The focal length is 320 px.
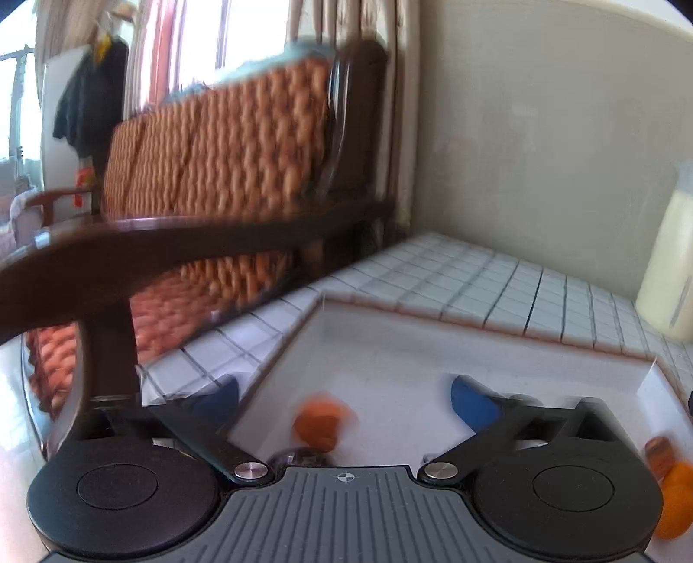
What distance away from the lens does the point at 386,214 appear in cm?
61.9

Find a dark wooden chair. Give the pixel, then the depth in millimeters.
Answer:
(129, 259), 234 millimeters

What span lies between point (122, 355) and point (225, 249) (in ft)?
0.54

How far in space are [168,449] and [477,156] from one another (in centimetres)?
64.2

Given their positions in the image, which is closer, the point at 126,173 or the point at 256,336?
the point at 256,336

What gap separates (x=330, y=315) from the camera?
0.26 metres

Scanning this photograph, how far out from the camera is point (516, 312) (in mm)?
359

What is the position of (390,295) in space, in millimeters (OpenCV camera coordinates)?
(50, -6, 375)

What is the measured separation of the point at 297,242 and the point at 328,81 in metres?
0.32

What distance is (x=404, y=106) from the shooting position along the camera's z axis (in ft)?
1.77

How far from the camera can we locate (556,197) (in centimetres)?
47.6

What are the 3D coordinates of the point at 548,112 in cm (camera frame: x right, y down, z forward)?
(36.1, -33.7, 42.5)

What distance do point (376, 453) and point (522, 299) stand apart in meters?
0.32

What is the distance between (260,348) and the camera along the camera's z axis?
0.27 meters

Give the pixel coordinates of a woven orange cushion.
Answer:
(216,143)

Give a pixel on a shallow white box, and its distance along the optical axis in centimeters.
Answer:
(433,354), 25.6 centimeters

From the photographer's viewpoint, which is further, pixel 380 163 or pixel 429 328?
pixel 380 163

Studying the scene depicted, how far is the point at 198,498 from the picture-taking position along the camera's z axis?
4.9 centimetres

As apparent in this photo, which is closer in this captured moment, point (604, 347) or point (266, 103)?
point (604, 347)

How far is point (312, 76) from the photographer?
497 mm
